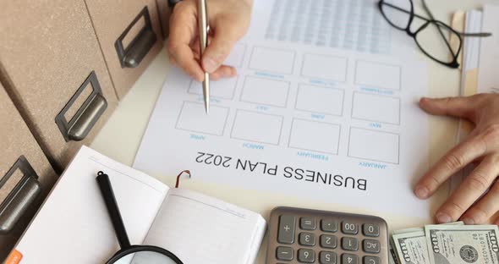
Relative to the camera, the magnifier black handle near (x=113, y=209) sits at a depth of 49.4 centimetres.
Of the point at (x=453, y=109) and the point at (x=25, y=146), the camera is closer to the point at (x=25, y=146).
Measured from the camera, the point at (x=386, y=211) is 52.2 centimetres away.
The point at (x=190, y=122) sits 56.8 centimetres from the camera.
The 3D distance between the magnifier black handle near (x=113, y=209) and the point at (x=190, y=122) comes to 10.9 centimetres.
